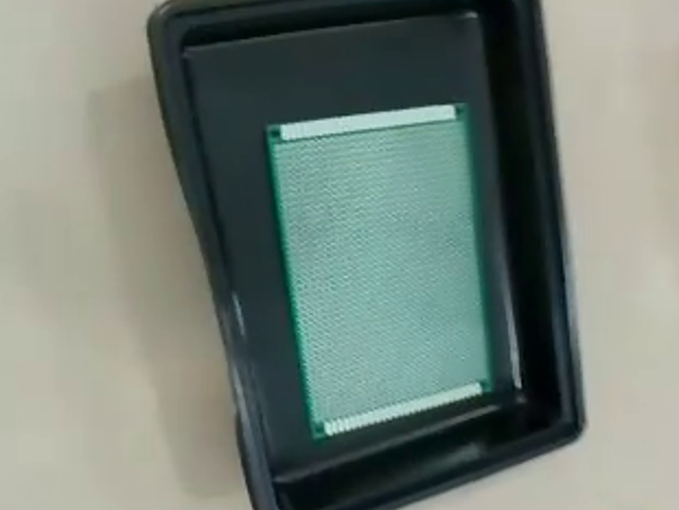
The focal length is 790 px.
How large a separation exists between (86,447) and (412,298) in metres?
0.136

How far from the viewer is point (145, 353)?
0.902 ft

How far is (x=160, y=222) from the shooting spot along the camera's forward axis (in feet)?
0.889

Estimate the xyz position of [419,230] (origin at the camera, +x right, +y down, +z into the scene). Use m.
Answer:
(0.030, -0.009, 0.302)

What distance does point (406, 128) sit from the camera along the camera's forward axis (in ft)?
0.965

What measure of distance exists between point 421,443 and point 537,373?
0.056 meters

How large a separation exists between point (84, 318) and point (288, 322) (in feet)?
0.243

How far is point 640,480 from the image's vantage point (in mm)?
364

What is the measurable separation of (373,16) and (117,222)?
0.117 meters

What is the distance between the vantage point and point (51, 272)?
26.0 centimetres

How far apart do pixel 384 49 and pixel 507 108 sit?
0.170ft

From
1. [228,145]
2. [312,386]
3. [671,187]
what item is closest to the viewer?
[228,145]

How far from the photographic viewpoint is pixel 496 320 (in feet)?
1.048

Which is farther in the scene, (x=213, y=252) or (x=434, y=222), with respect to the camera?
(x=434, y=222)

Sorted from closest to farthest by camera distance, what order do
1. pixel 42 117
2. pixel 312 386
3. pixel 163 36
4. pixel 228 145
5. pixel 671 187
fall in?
pixel 163 36, pixel 42 117, pixel 228 145, pixel 312 386, pixel 671 187

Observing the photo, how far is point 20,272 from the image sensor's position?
0.256 m

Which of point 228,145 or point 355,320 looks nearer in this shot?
point 228,145

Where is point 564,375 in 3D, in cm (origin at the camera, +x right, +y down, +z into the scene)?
(9.0, 4.8, 30.6)

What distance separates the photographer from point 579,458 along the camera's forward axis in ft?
1.142

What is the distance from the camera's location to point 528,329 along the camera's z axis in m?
0.316

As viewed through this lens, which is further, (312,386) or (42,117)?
(312,386)

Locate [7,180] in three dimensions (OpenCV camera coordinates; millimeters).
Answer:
(-112, -26, 251)

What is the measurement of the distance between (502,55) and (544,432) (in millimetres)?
150
